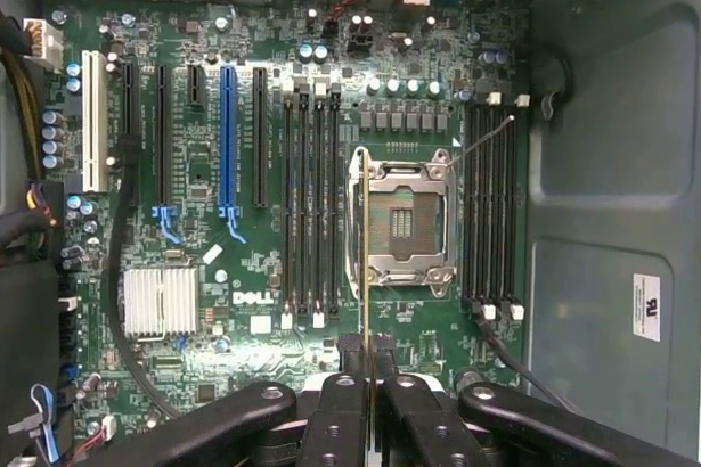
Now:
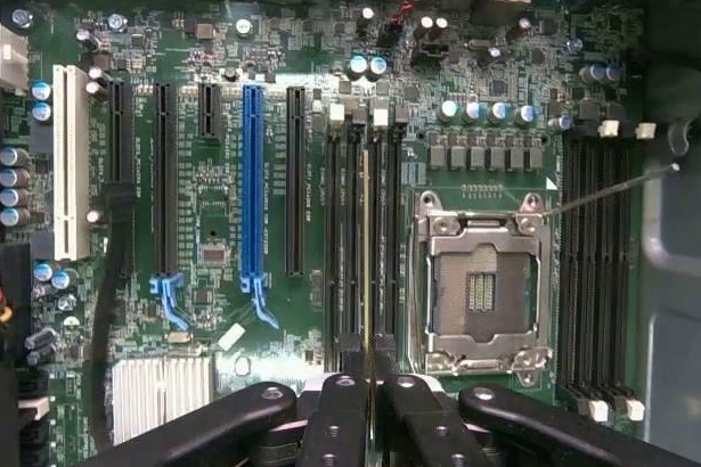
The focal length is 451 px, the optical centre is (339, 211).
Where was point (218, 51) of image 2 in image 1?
[202, 41]
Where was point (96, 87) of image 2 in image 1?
[113, 67]
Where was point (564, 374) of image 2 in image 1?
[467, 287]
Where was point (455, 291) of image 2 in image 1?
[381, 221]
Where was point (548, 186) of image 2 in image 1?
[454, 143]
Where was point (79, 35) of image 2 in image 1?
[100, 29]
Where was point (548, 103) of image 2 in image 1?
[454, 80]
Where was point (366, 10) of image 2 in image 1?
[311, 11]
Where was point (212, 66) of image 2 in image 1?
[198, 52]
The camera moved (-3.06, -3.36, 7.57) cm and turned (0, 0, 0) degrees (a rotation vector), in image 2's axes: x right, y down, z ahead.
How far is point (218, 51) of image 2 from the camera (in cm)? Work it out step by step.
In image 1: (202, 41)
Lens distortion: small
Corrected for the turn = (202, 41) rotated by (0, 0, 0) degrees = (202, 41)
Parallax in x = 202 - 218 = -16 px
Pixels from centre = 202 - 339 = -137 px
Depth = (focal length × move right - pixels from centre × move ahead) / parallax = (451 × (-3.06) - (-137) × 7.57) / (-16) = (-1380.06 - (-1037.09)) / (-16) = -342.97 / (-16) = 21.4 cm
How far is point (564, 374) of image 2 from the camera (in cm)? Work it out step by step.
In image 1: (467, 287)
Lens distortion: small
Corrected for the turn = (467, 287) rotated by (0, 0, 0) degrees = (467, 287)
Parallax in x = 467 - 564 = -97 px
Pixels from centre = 467 - 339 = 128 px
Depth = (focal length × move right - pixels from centre × move ahead) / parallax = (451 × (-3.06) - 128 × 7.57) / (-97) = (-1380.06 - 968.96) / (-97) = -2349.02 / (-97) = 24.2 cm
